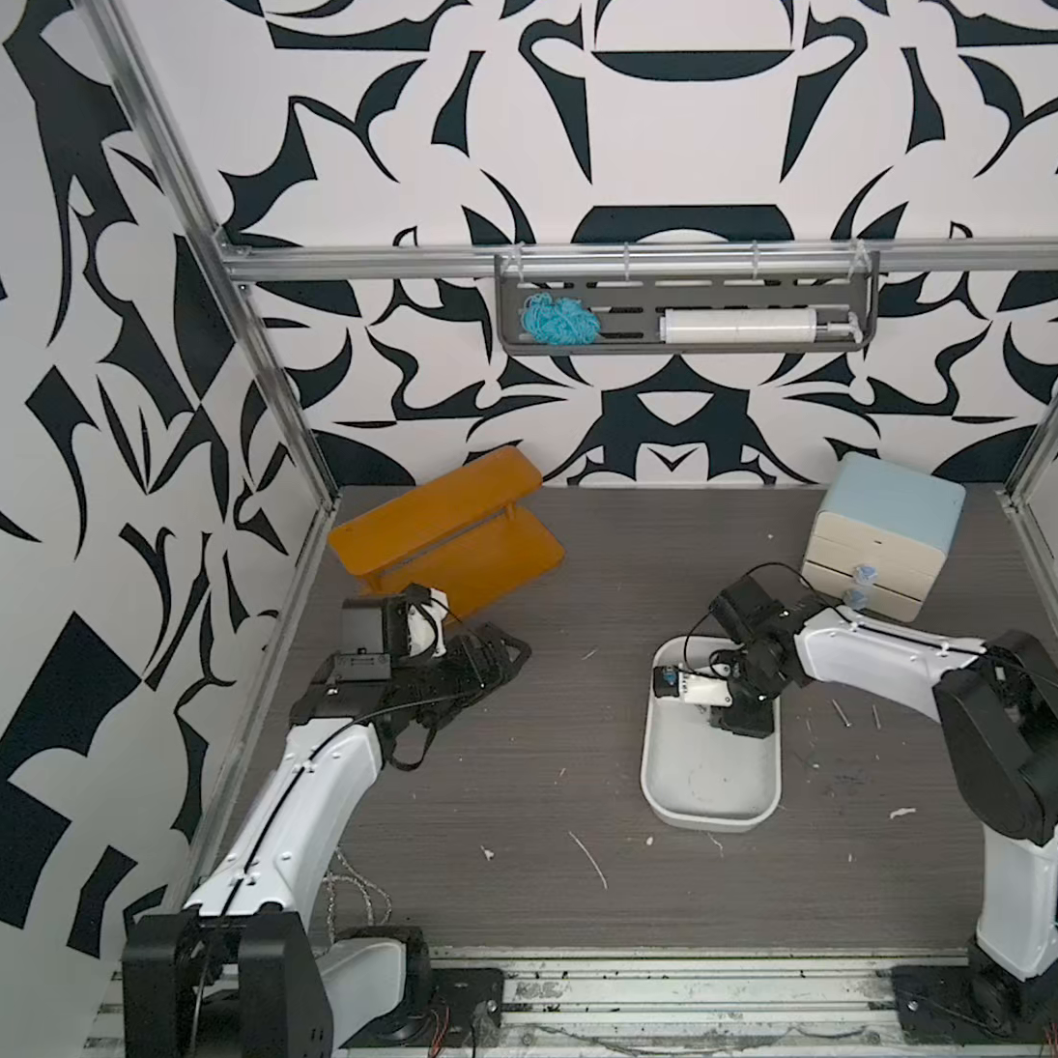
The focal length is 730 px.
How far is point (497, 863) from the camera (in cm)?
84.9
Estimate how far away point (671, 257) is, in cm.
92.1
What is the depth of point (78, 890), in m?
0.730
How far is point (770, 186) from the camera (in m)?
0.893
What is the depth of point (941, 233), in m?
0.937
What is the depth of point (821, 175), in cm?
87.7
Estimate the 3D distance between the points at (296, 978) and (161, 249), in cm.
83.9
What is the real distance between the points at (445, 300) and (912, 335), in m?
0.653
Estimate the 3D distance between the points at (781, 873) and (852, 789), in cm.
14.1
